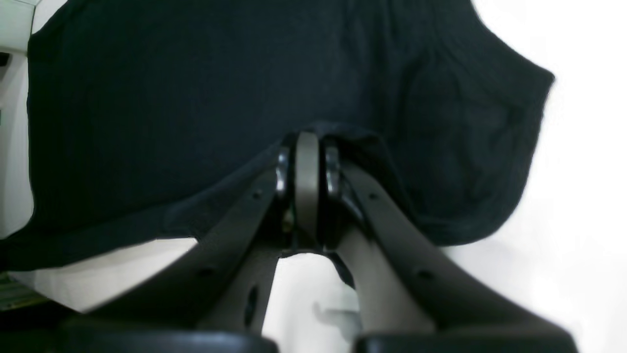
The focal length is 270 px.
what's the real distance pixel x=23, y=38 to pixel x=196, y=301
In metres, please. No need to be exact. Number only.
0.74
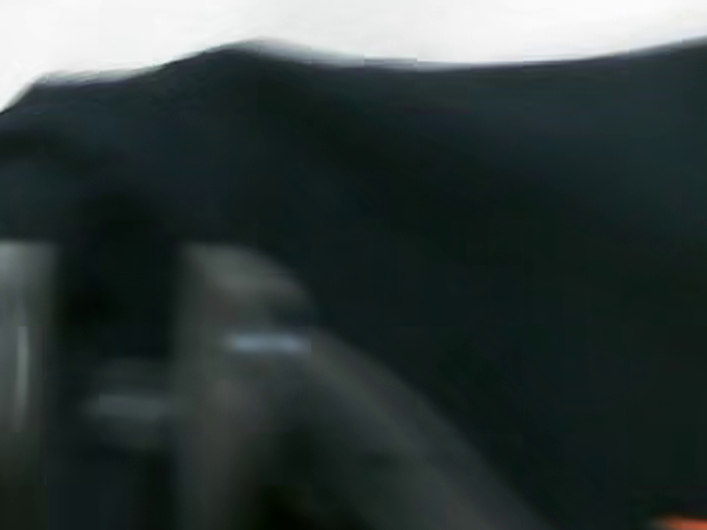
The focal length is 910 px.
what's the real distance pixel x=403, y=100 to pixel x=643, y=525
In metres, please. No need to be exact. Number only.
0.10
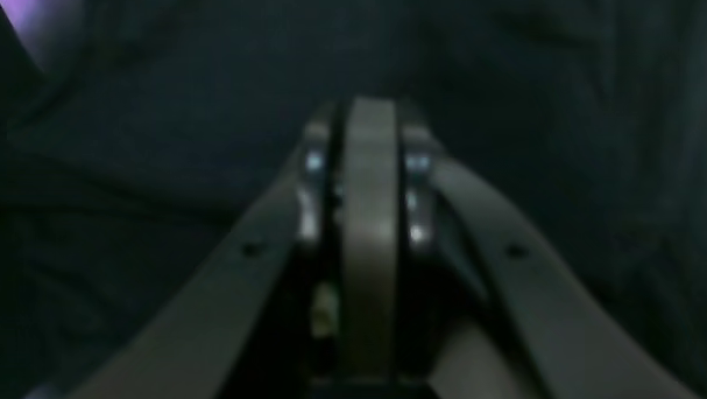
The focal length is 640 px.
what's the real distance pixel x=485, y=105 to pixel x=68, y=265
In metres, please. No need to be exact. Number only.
0.14
